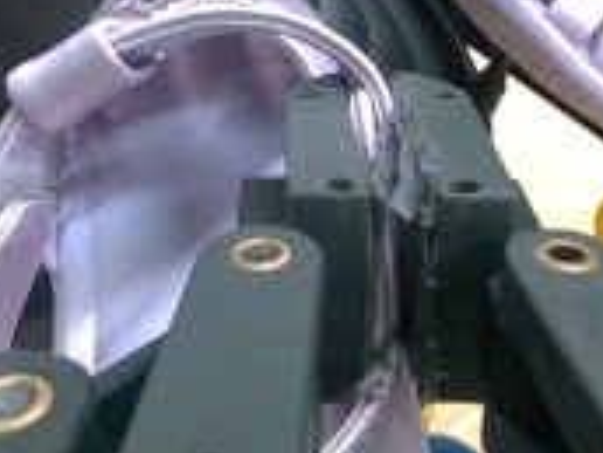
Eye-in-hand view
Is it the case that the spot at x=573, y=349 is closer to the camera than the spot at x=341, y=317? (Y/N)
Y
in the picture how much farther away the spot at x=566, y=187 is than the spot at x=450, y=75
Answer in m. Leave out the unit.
0.184
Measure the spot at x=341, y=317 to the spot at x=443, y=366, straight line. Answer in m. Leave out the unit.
0.014
